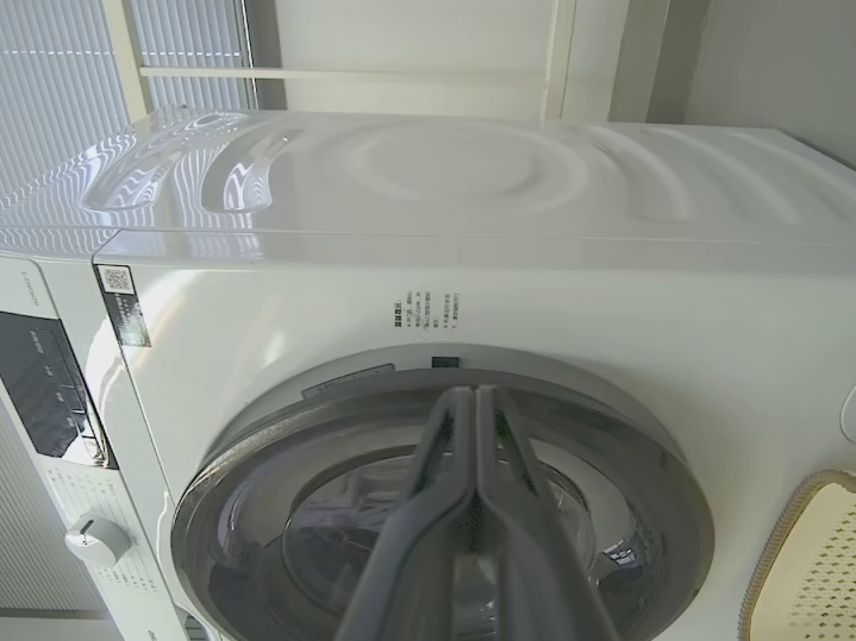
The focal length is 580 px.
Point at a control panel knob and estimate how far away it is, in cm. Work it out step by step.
Location: (94, 539)
Endpoints: (71, 528), (123, 554)
Apparent size = sqrt((123 - 71)^2 + (554 - 528)^2) = 58 px
Physical size: about 4.9 cm
Distance = focal length * physical size / apparent size = 580 * 4.9 / 58 = 49.0 cm
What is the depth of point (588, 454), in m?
0.406
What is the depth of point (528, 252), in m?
0.395
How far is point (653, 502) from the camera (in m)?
0.424
